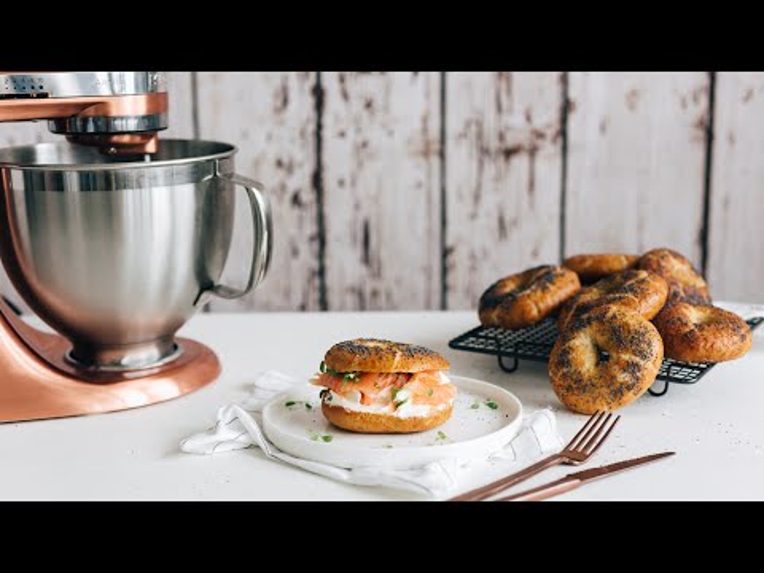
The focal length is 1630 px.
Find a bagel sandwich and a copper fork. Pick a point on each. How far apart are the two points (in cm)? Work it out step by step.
Bagel sandwich: at (384, 387), depth ≈ 125.9 cm
Copper fork: at (565, 457), depth ≈ 123.7 cm
Difference across the image ≈ 14.7 cm
Depth difference = 125.9 − 123.7 = 2.2 cm
Total distance = √(difference across the image² + depth difference²) = √(14.7² + 2.2²) = 14.9 cm
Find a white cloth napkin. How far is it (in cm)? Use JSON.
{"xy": [403, 479], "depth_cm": 118.2}
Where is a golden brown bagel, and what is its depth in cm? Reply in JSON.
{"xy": [382, 420], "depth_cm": 125.0}
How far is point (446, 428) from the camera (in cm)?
128.2
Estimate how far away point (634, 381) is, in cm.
132.8
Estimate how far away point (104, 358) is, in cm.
142.7
